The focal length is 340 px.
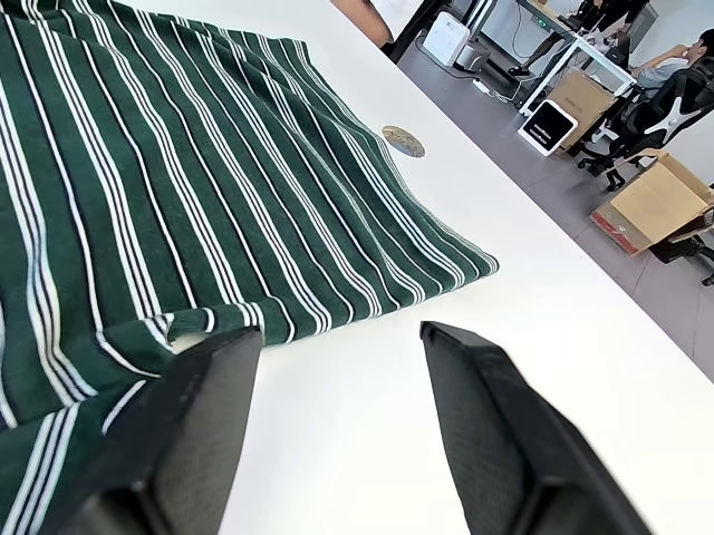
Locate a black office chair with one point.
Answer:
[669,105]

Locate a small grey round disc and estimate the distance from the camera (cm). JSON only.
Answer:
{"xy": [404, 140], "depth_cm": 37.6}

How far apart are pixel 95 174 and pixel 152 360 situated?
108 mm

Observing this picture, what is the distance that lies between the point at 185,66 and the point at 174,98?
0.06m

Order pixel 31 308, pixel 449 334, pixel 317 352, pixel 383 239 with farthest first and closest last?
pixel 383 239 → pixel 317 352 → pixel 31 308 → pixel 449 334

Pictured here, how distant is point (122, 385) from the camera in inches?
4.92

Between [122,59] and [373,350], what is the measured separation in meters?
0.27

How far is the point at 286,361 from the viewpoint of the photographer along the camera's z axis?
16.7cm

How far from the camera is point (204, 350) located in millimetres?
75

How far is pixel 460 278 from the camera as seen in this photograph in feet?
0.85

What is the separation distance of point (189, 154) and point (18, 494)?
190 millimetres

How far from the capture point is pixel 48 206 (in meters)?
0.15

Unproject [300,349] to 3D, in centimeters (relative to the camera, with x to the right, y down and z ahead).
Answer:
(-2.8, 3.1, 17.5)

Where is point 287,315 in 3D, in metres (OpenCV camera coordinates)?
(-0.035, 0.013, 0.173)

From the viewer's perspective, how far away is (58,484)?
0.328 feet

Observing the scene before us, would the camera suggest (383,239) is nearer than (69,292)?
No

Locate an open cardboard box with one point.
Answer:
(653, 200)

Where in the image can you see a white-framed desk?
(609,74)

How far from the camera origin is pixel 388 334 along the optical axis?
207 millimetres

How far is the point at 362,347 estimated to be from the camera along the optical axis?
0.19m

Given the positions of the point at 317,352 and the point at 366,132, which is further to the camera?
the point at 366,132
